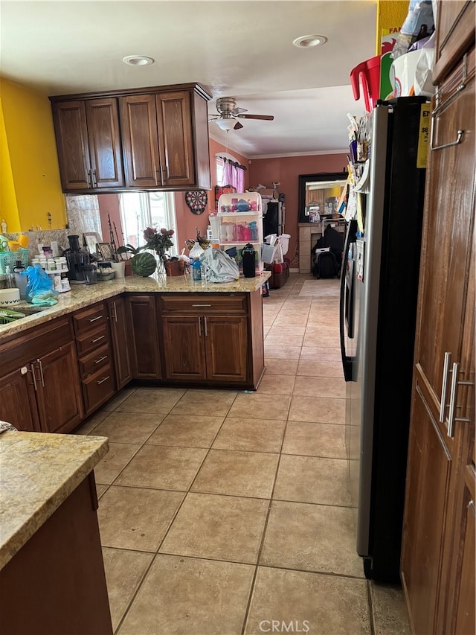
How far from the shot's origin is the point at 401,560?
1.57 metres

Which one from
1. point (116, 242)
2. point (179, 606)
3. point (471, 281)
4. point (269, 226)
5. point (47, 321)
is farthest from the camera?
point (269, 226)

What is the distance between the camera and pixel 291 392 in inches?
136

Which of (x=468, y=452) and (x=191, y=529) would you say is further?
(x=191, y=529)

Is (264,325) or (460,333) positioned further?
(264,325)

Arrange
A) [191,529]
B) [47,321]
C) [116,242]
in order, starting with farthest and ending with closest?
[116,242]
[47,321]
[191,529]

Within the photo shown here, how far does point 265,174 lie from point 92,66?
6.96 m

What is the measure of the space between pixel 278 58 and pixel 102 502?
112 inches

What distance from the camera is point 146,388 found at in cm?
362

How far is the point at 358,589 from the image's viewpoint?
5.41ft

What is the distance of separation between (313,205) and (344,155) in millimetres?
1178

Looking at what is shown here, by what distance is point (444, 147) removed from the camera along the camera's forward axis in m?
1.07

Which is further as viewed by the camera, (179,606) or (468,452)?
(179,606)

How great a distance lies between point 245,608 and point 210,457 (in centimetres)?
103

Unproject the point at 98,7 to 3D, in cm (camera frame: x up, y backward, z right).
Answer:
(147, -204, -66)

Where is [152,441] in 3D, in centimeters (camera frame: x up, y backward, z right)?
(-80, -278, -56)

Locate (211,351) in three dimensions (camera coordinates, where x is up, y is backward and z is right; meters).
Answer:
(-0.27, -3.41, -0.21)

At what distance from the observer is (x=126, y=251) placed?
3762mm

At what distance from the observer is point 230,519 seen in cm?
205

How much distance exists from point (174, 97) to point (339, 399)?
265 cm

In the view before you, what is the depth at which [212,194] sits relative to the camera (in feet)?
22.7

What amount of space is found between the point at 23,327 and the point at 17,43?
1604 millimetres

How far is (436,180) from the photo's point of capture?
1154 mm
